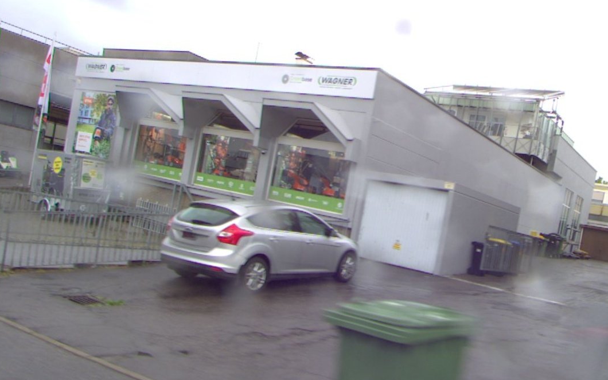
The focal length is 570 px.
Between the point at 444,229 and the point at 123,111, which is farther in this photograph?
the point at 123,111

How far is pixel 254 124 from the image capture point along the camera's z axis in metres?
18.7

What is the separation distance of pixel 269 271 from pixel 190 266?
4.17 ft

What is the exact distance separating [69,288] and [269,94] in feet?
36.6

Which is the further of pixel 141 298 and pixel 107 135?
pixel 107 135

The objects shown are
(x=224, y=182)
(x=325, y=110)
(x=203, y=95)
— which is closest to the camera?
(x=325, y=110)

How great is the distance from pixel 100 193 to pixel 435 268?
12930mm

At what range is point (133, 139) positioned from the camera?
23.5 m

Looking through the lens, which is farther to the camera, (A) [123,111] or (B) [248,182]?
(A) [123,111]

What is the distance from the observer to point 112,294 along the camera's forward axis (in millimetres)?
9002

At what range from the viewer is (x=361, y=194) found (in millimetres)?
16285

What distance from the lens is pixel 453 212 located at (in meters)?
14.5

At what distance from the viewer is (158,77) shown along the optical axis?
22570 millimetres

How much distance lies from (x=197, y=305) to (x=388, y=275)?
604cm

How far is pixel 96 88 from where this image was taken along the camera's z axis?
25.0m

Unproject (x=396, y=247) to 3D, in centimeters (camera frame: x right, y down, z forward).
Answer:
(257, 151, 1548)

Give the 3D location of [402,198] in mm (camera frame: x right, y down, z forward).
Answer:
(2741, 216, 15605)

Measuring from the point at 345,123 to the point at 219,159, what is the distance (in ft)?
21.1

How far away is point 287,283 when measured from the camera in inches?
424

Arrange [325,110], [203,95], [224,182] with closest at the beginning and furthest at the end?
1. [325,110]
2. [203,95]
3. [224,182]

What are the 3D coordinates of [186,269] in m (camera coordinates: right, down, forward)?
(-1.83, 1.22, 9.27)

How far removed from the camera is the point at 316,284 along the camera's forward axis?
11124 mm

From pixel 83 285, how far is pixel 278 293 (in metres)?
3.00
